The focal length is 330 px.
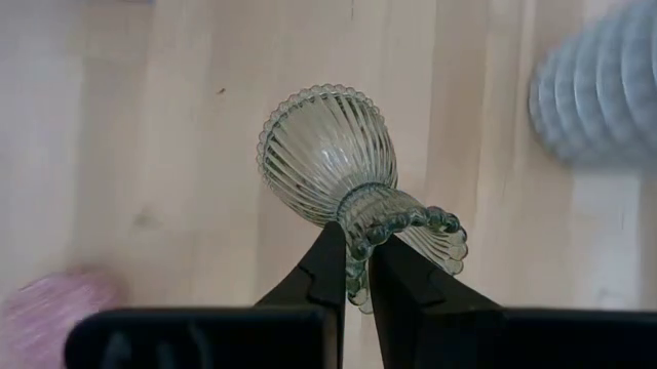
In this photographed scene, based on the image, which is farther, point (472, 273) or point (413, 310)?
point (472, 273)

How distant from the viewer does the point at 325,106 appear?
0.149m

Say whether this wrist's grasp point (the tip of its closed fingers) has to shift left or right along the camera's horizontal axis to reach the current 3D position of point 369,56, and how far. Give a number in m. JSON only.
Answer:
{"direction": "right", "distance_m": 0.025}

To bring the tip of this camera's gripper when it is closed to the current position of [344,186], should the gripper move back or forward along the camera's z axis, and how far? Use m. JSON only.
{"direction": "forward", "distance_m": 0.026}

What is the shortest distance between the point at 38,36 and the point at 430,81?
1.017 feet

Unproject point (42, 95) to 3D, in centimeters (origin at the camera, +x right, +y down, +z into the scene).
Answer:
(-21.6, -6.6, 25.0)

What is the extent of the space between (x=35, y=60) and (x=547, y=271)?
0.454 metres

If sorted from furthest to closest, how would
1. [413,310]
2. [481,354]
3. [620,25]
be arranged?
[620,25], [413,310], [481,354]

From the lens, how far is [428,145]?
0.284m

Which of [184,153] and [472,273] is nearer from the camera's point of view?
[184,153]

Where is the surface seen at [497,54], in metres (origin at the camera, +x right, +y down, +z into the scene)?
(0.150, -0.114, 0.292)

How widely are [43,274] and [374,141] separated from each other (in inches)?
10.66

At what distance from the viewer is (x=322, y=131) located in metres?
0.144

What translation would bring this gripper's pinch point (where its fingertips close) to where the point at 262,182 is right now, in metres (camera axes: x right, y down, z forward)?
(-0.062, -0.019, 0.158)

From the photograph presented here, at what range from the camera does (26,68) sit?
0.249m

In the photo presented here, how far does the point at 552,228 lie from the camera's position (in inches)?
11.67

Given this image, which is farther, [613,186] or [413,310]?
[613,186]

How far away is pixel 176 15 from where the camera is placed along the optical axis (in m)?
0.262

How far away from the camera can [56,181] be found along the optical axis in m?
0.250

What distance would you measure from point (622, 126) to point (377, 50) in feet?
0.596

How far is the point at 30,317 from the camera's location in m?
0.229

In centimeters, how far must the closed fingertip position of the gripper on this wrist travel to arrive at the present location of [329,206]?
3.2

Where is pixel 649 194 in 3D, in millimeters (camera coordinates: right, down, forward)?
(300, 10, 307)

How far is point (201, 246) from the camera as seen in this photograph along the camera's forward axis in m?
0.262

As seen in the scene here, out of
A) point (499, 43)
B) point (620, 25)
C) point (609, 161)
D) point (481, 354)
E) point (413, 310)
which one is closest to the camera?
point (481, 354)

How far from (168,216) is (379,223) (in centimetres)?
21.1

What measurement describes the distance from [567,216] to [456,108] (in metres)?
0.142
